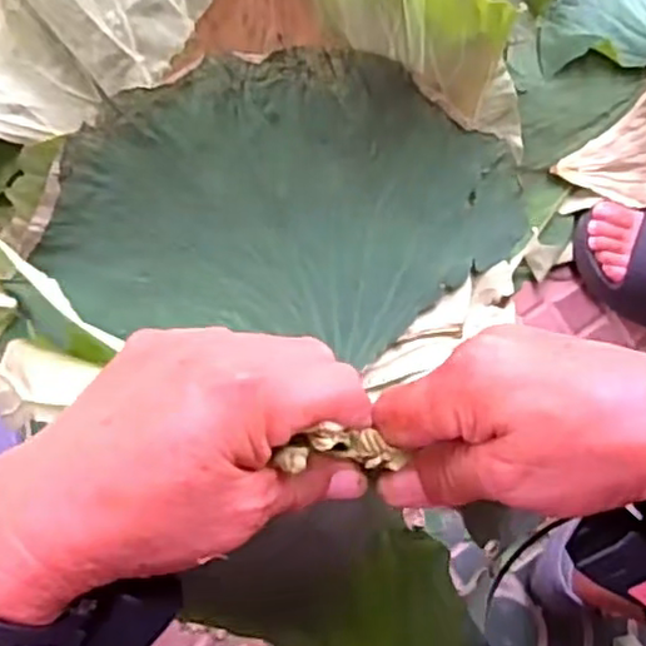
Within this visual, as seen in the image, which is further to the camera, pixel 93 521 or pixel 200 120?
pixel 200 120

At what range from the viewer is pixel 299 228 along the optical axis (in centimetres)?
80.2

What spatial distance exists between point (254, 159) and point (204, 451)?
537mm

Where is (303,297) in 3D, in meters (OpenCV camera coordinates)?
(-0.015, -0.024, 0.815)

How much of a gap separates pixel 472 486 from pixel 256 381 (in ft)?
0.306

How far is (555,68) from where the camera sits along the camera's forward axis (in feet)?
2.594

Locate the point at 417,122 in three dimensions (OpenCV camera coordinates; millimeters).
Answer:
(95, -193, 770)

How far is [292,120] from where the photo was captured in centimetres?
76.2

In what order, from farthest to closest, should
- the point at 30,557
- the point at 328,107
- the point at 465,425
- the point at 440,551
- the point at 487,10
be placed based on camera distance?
the point at 328,107
the point at 487,10
the point at 440,551
the point at 465,425
the point at 30,557

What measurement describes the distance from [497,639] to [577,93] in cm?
58.2

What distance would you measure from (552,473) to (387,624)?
271mm

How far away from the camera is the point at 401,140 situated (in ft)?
2.554

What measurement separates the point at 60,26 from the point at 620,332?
0.615 meters

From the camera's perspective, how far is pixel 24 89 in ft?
2.442

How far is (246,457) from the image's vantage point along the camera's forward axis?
283 mm

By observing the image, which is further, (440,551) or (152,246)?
(152,246)

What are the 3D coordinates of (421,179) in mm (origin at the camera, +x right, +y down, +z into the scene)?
(102, -142, 794)

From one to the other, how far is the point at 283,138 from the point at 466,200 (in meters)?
0.199

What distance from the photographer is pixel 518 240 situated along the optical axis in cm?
83.3

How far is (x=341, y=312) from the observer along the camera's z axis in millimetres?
819

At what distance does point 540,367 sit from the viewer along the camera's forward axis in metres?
0.283

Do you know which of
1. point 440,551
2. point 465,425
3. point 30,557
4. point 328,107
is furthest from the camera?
point 328,107
